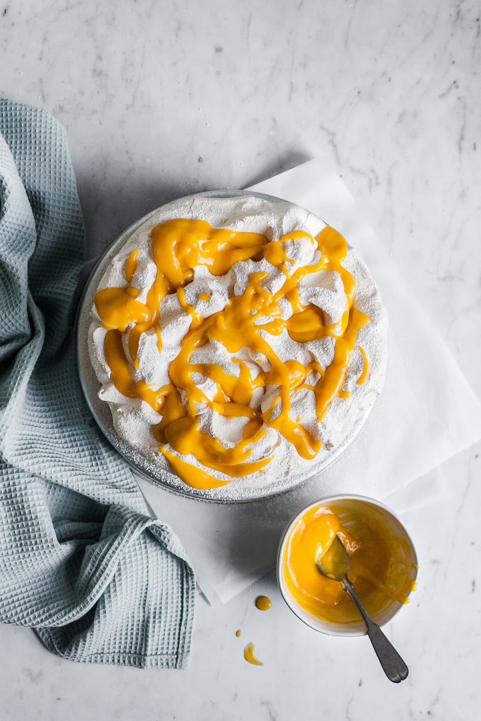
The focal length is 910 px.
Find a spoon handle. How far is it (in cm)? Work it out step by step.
Position in the image: (380, 642)
Opposite edges: (344, 579), (401, 680)
Apparent size = √((401 − 344)² + (680 − 579)²) = 116 px
Real size ≈ 9.3 cm
Distance = focal length × real size ÷ apparent size = 910 × 9.3 ÷ 116 = 73.0 cm
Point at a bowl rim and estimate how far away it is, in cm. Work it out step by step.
Position in the image: (293, 603)
Opposite edges: (317, 630), (355, 493)
Apparent size = √((355 − 317)² + (630 − 493)²) = 142 px
Real size ≈ 11.5 cm
Distance = focal length × real size ÷ apparent size = 910 × 11.5 ÷ 142 = 73.7 cm
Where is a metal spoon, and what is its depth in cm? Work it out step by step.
Position in the image: (375, 633)
Opposite edges: (327, 548), (401, 680)
Apparent size = √((401 − 327)² + (680 − 548)²) = 151 px
Real size ≈ 12.2 cm
Distance = focal length × real size ÷ apparent size = 910 × 12.2 ÷ 151 = 73.5 cm
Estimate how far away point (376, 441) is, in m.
0.778
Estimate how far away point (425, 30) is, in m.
0.809
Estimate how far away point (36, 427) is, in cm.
73.1
